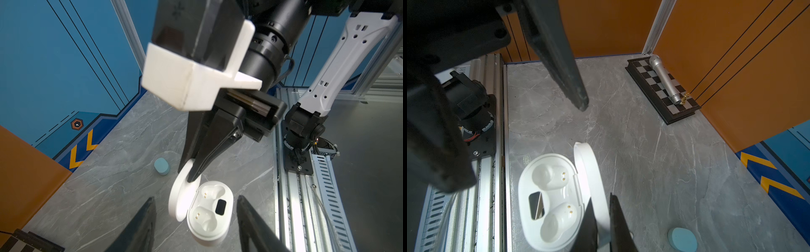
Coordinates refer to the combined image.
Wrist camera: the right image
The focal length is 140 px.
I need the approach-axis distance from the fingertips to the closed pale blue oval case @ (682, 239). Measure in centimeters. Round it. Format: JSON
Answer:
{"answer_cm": 11}
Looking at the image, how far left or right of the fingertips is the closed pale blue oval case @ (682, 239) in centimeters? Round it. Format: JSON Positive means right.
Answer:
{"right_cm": 17}
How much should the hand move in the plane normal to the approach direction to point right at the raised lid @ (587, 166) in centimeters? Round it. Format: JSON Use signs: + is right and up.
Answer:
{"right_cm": -1, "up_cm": 3}
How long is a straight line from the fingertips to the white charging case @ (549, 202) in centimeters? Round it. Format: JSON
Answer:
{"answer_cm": 4}
